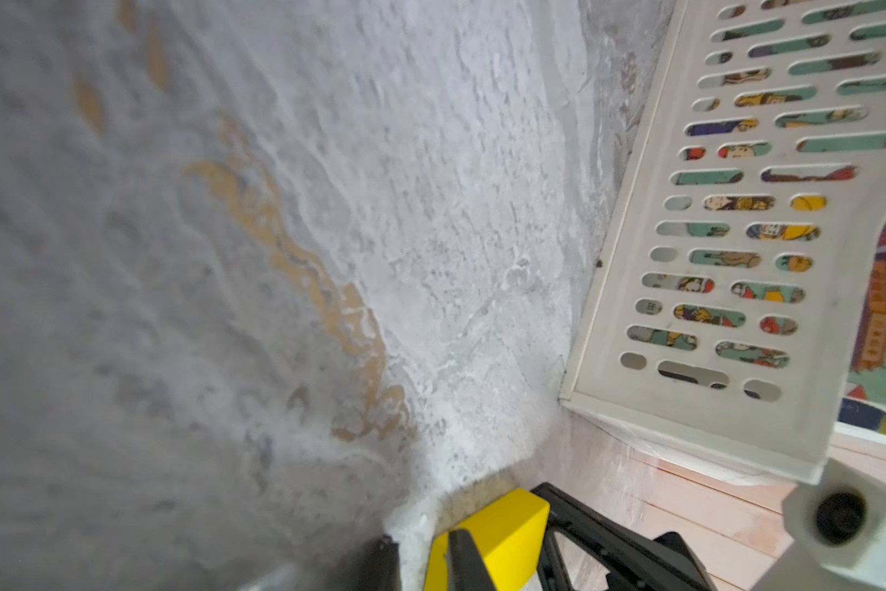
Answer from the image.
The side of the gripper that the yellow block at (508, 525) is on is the right.
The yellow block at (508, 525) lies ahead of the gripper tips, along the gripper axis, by 2.5 centimeters.
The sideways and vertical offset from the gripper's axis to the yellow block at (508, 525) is 3.0 centimeters right and 2.5 centimeters down.
